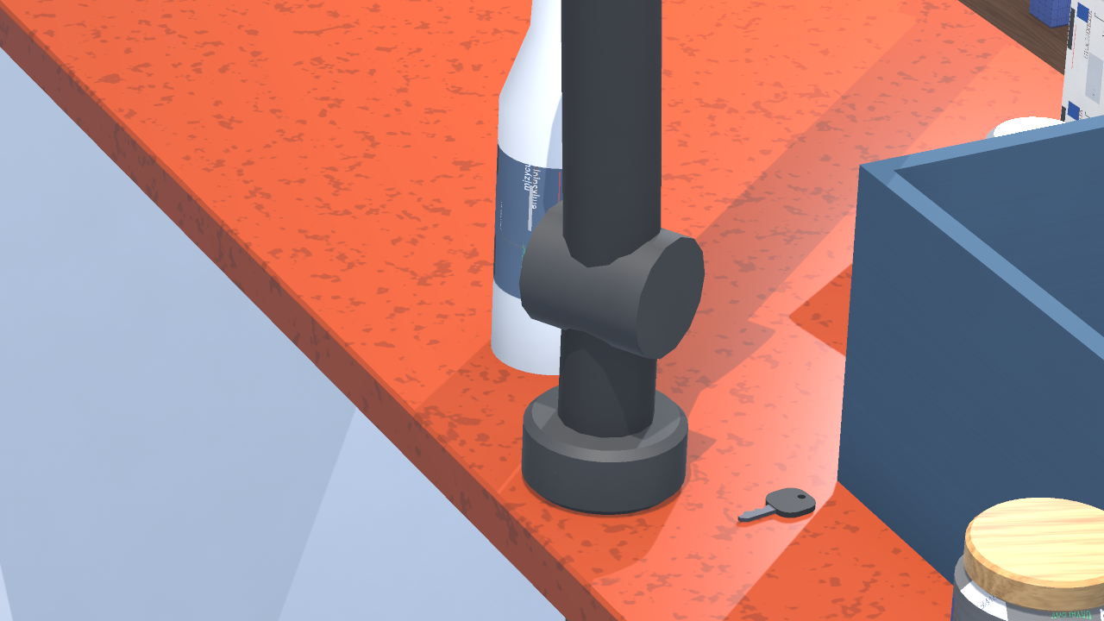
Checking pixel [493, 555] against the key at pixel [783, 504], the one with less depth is the key at pixel [783, 504].
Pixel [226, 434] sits 3.33m from the camera.
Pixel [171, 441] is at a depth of 3.31m.
